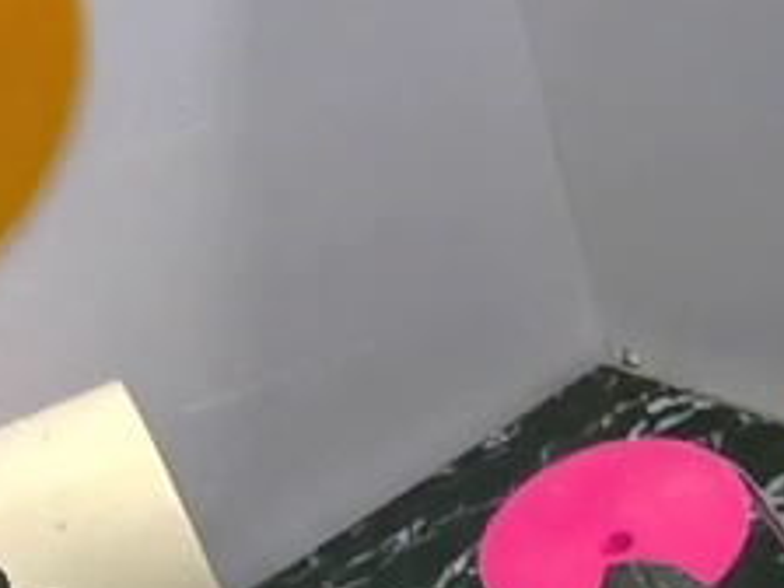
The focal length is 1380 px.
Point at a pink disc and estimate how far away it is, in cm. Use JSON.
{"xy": [649, 498], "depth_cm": 38.2}
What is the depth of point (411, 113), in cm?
102.6
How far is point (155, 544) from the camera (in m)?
0.700
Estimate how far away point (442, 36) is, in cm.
102.3
